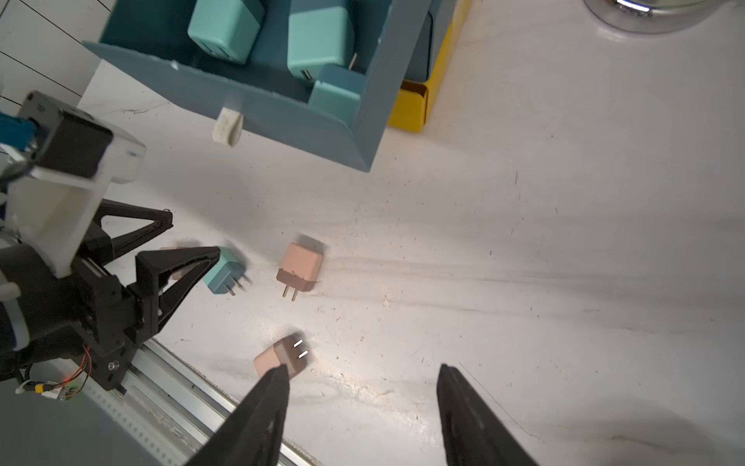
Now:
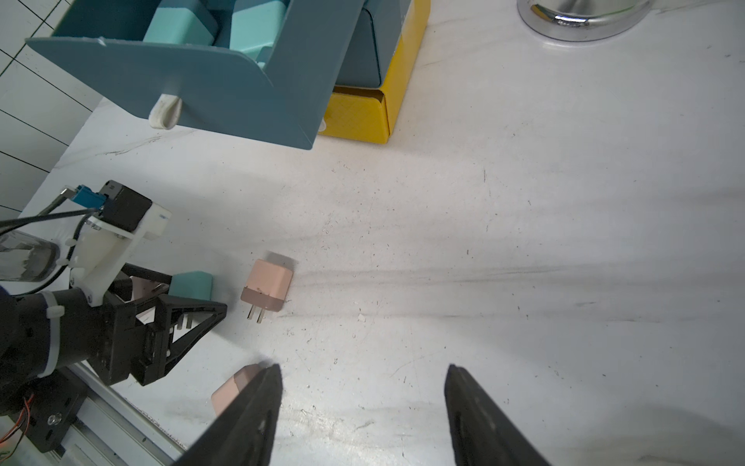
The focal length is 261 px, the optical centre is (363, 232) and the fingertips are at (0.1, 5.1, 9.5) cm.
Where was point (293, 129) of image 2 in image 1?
[356, 160]
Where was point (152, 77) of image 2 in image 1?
[218, 97]
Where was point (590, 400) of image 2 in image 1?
[581, 389]
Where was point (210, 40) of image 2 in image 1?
[256, 29]
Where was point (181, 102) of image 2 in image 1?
[243, 118]
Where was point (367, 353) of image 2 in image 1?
[390, 335]
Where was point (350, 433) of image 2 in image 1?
[373, 398]
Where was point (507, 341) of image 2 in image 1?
[516, 336]
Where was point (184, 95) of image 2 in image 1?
[246, 112]
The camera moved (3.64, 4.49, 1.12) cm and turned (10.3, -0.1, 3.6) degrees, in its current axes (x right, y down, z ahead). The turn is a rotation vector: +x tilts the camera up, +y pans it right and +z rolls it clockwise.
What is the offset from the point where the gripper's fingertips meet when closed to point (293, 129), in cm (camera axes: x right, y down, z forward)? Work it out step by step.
Match in image 1: (356, 160)
Lens distortion: small
With the camera's turn undone = (356, 160) rotated by (-10.3, 0.1, -3.6) degrees = (354, 209)
Shift in y = 209 − 129 = 80 px
Pixels from centre = 209 − 232 = -23 px
Depth = (focal length × move down − pixels from centre × move ahead) / shift = (261 × 4.49 − (-23) × 1.12) / 80 = (1171.89 − (-25.76)) / 80 = 1197.65 / 80 = 15.0 cm
Right of the camera ≈ -4.0 cm
Down from the camera ≈ -5.5 cm
From the fingertips = (right, down, depth) − fingertips = (-4.0, -5.5, 15.0) − (0.1, 5.1, 9.5) = (-4.1, -10.6, 5.5) cm
Is that point where the fingertips would close? no
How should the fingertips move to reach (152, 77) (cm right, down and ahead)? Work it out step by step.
Match in image 1: (218, 97)
Lens distortion: small
With the camera's turn undone = (218, 97) rotated by (-10.3, 0.1, -3.6) degrees = (222, 160)
Shift in y = 160 − 77 = 83 px
Pixels from centre = 160 − 232 = -72 px
Depth = (focal length × move down − pixels from centre × move ahead) / shift = (261 × 4.49 − (-72) × 1.12) / 83 = (1171.89 − (-80.64)) / 83 = 1252.53 / 83 = 15.1 cm
Right of the camera ≈ -12.2 cm
Down from the camera ≈ -8.4 cm
From the fingertips = (right, down, depth) − fingertips = (-12.2, -8.4, 15.1) − (0.1, 5.1, 9.5) = (-12.3, -13.5, 5.6) cm
Is that point where the fingertips would close? no
